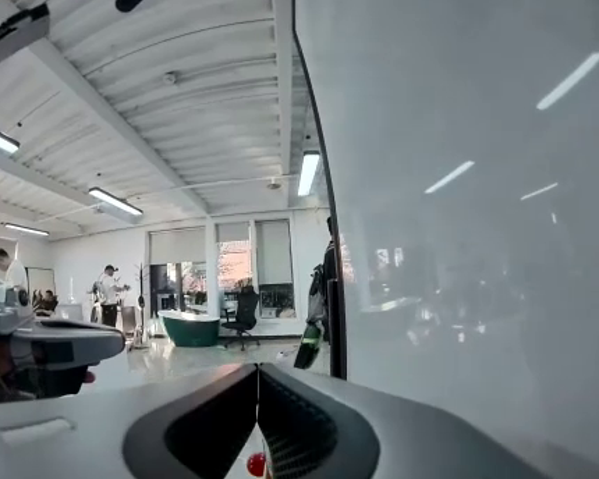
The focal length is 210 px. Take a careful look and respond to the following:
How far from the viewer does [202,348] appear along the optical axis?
2878 millimetres

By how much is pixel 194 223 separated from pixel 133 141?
212.7 cm

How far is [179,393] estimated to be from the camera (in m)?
0.056

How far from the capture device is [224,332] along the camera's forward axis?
3.275 metres

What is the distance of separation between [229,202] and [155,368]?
2895mm

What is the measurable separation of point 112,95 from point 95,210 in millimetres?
2505

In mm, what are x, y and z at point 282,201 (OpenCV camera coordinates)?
(-299, -684, 3730)

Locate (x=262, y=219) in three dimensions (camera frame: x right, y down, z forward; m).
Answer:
(-0.667, -0.377, 3.811)

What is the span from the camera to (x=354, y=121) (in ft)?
0.717

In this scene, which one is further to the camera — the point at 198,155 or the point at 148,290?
the point at 148,290

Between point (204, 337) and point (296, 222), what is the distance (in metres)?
2.605

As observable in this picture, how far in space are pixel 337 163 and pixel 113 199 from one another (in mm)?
3252

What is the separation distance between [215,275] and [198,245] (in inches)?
25.56

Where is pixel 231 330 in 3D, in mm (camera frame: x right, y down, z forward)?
(-1140, 1587, 3293)

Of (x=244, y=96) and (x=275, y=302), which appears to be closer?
(x=244, y=96)

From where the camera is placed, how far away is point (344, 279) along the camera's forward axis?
0.280m

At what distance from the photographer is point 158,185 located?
2.652 metres

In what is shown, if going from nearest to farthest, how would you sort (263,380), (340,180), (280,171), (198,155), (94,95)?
(263,380), (340,180), (94,95), (198,155), (280,171)

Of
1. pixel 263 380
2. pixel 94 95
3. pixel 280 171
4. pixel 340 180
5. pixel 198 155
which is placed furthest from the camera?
pixel 280 171

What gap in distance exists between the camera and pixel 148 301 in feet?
10.701

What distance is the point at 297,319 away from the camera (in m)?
3.546

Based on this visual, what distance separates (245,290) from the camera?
3.538 meters
